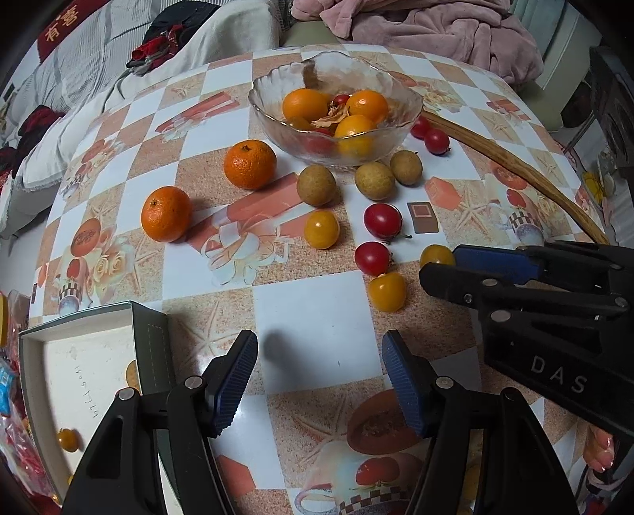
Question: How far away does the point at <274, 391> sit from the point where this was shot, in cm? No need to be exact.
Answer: 12 centimeters

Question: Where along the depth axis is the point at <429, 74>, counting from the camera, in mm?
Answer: 234 millimeters

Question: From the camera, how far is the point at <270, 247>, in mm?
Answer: 151 millimeters

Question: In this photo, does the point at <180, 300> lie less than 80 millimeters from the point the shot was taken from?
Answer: no

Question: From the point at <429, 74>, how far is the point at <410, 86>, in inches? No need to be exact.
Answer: 3 inches

